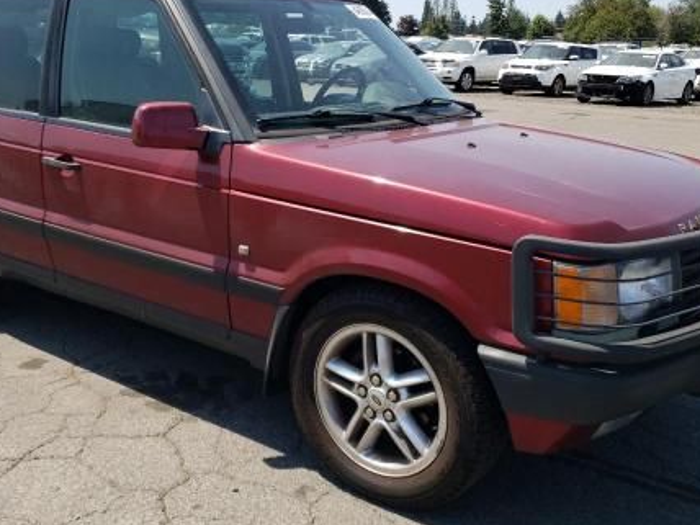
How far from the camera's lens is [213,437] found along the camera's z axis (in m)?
3.58

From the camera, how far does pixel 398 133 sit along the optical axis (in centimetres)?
354

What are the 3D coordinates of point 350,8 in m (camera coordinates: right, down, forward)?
(0.00, -1.30, 4.37)

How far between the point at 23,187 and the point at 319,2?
5.62 feet

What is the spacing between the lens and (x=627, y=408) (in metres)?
2.65

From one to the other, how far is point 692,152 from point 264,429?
11585mm

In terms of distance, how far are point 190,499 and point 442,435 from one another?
0.94 m

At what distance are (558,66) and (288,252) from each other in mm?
25338

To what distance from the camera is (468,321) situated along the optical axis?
9.03 feet

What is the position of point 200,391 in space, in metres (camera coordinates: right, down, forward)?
(-0.70, 0.60, 4.02)

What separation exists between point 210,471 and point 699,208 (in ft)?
6.62

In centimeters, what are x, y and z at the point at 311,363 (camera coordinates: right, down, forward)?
(-14, 37, 320)

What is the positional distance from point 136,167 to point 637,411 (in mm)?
2134

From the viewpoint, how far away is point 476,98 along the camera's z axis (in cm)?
2518

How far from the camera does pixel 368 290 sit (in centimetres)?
299

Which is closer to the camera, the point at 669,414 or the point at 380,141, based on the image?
the point at 380,141

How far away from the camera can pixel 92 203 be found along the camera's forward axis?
12.4 ft

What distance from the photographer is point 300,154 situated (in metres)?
3.15

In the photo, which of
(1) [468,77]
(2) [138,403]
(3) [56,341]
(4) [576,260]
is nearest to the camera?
(4) [576,260]

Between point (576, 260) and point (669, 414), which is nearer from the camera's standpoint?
point (576, 260)

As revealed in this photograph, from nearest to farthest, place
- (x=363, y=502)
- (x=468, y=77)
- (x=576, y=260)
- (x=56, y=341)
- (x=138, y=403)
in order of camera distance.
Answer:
(x=576, y=260) < (x=363, y=502) < (x=138, y=403) < (x=56, y=341) < (x=468, y=77)

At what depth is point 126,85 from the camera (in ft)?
12.1

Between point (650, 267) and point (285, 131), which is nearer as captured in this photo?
point (650, 267)
